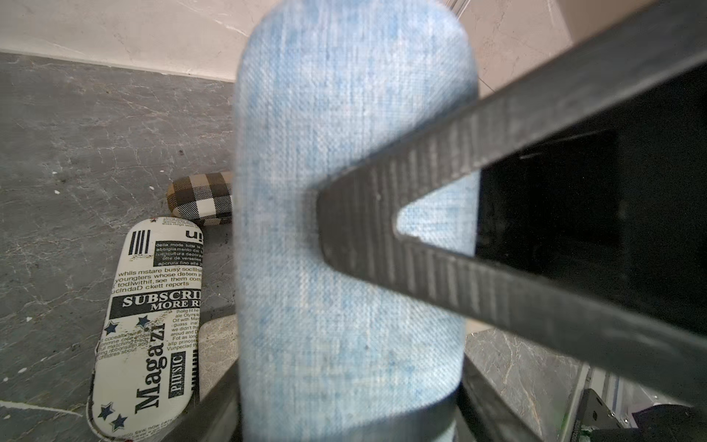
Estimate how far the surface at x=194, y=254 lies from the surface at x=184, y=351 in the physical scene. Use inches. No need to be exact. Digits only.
3
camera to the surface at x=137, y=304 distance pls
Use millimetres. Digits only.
196
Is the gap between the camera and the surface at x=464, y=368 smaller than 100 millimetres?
Yes
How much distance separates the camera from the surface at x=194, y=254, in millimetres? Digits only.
237
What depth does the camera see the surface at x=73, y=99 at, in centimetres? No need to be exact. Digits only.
31
